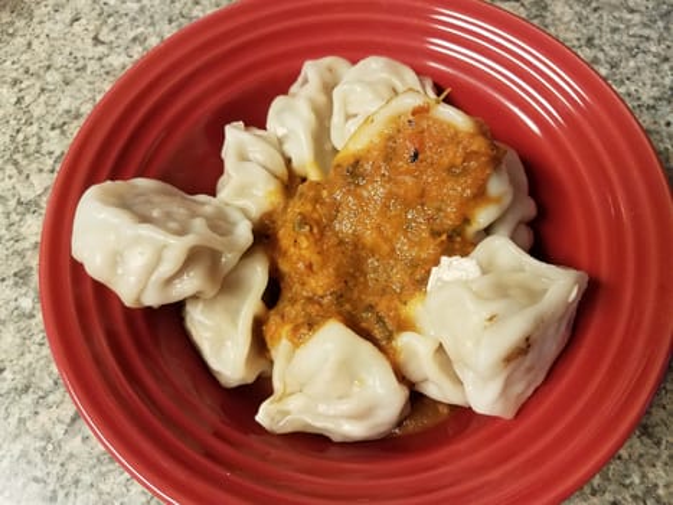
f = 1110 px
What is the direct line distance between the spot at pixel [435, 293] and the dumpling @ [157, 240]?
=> 3.8 inches
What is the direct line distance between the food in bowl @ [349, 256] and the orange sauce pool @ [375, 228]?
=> 0.5 inches
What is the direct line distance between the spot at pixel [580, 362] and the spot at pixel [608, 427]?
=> 1.0 inches
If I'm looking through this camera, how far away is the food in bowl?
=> 15.5 inches
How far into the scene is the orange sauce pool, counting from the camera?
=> 15.5 inches
